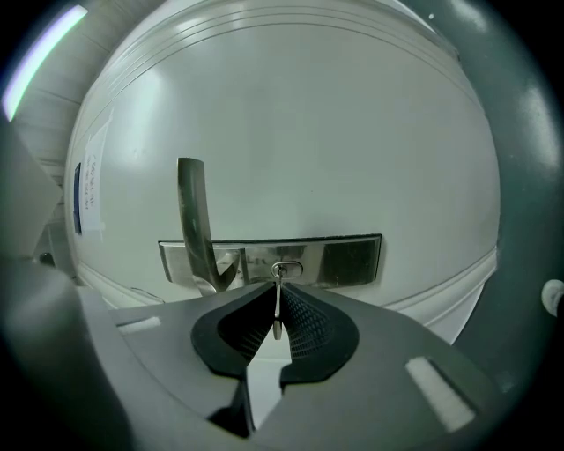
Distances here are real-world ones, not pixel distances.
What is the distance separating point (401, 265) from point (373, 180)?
0.440ft

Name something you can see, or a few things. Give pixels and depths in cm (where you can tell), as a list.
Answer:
- key [277,303]: 10.0 cm
- brushed metal lock plate [348,260]
- small oval keyhole [286,269]: 15.5 cm
- lever handle [194,217]: 10.9 cm

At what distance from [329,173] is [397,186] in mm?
101

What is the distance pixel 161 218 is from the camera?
0.496 feet

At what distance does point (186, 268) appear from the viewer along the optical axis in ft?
0.52

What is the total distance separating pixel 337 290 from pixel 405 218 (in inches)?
5.41

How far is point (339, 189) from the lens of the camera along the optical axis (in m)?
0.14

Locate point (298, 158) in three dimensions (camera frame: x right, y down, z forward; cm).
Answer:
(1.8, -7.1, 14.0)

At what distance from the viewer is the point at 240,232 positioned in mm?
151

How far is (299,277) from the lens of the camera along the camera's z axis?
156mm

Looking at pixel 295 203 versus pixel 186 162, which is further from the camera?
pixel 295 203

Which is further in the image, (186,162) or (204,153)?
(204,153)

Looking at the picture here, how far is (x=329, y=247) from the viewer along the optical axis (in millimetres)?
149

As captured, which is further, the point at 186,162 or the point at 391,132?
the point at 391,132

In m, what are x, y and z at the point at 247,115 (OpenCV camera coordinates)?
(-0.043, -0.131, 0.135)

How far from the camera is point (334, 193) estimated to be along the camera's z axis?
0.14m

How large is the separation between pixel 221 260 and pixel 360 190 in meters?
0.19

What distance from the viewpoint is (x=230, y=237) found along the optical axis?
15.2 cm
